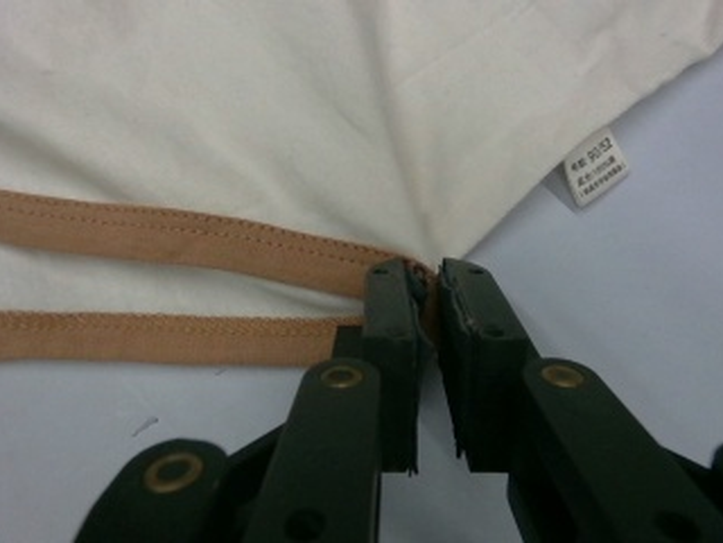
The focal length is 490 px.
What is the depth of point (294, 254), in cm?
12.2
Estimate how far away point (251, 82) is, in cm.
13.6
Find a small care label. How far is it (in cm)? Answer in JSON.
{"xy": [593, 166], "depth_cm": 16.0}
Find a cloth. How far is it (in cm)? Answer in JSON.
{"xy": [247, 116], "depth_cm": 13.3}
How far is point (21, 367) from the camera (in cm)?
11.6
